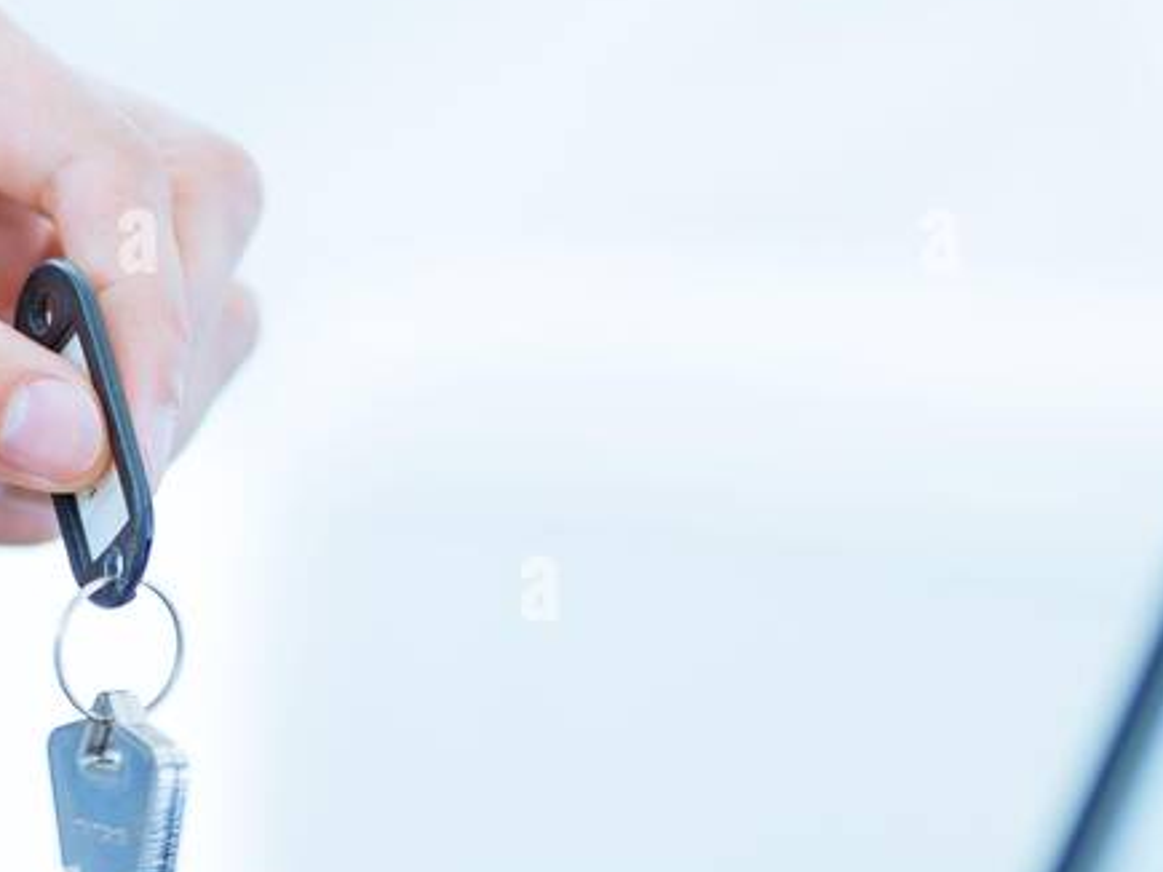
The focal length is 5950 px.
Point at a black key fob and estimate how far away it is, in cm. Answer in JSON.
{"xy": [121, 490], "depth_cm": 89.1}
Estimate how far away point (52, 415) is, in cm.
86.1
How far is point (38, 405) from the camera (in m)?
0.861
